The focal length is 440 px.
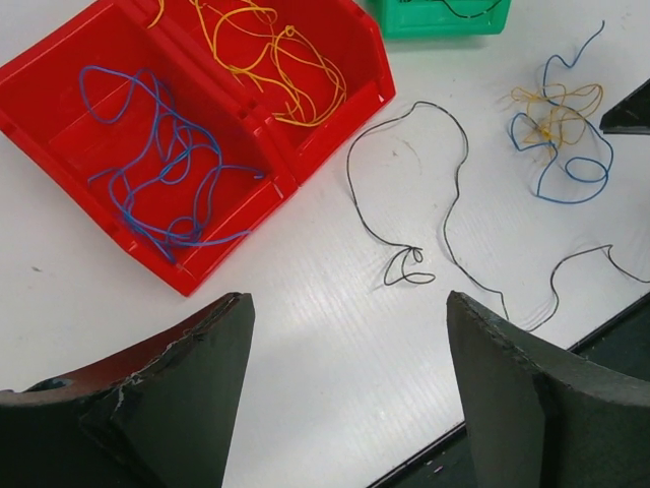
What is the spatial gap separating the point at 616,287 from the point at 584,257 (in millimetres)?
44

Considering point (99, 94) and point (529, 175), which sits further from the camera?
point (529, 175)

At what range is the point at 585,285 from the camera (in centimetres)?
40.3

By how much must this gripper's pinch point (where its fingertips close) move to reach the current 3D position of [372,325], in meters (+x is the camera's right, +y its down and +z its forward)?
(0.032, 0.049, 0.222)

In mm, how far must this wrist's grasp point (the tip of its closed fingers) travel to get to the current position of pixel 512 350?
67

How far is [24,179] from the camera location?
35.6 cm

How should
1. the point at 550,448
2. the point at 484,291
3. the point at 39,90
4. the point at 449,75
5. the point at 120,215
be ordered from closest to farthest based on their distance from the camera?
the point at 550,448
the point at 39,90
the point at 120,215
the point at 484,291
the point at 449,75

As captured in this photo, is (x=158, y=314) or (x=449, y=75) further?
(x=449, y=75)

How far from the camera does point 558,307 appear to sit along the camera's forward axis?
0.395 meters

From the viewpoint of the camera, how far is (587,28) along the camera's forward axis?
0.457m

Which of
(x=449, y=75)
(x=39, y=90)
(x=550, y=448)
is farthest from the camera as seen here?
(x=449, y=75)

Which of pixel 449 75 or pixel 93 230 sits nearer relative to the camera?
pixel 93 230

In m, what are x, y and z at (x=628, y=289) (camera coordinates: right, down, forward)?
(0.296, 0.044, 0.408)

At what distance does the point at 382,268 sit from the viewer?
1.249 feet

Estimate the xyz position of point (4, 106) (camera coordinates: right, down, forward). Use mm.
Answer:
(-208, -89, 298)

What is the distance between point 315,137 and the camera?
0.344 m

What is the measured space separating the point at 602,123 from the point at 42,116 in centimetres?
43.0

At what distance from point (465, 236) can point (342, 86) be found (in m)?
0.175

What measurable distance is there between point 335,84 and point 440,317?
228 mm

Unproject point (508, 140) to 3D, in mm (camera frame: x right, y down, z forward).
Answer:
(179, -101, 419)

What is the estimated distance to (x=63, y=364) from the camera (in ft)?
1.104

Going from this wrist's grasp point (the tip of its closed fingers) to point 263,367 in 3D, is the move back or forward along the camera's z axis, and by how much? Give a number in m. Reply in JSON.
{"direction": "forward", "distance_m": 0.205}

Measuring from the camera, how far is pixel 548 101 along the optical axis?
434 mm

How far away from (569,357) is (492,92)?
399mm

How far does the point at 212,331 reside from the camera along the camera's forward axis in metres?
0.109

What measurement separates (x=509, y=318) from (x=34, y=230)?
40.0cm

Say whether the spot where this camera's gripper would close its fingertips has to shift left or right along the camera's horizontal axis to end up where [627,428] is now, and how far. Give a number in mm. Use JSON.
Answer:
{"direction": "right", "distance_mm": 28}
